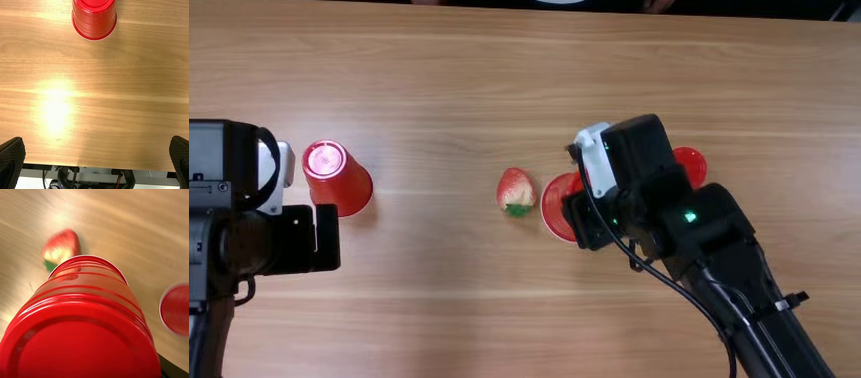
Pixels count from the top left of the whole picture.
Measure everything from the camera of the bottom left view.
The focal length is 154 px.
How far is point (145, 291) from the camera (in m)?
0.276
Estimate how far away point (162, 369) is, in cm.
5.5
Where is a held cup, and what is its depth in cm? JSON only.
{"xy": [80, 334], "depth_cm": 5.2}
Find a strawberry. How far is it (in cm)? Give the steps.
Position in the image: (61, 247)
Edges: (43, 258), (78, 238)
Apparent size = √((78 − 43)² + (258 − 238)²) = 40 px
Actual size ≈ 6.9 cm
Depth = focal length × actual size / apparent size = 154 × 6.9 / 40 = 26.6 cm
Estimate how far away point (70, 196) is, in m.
0.296
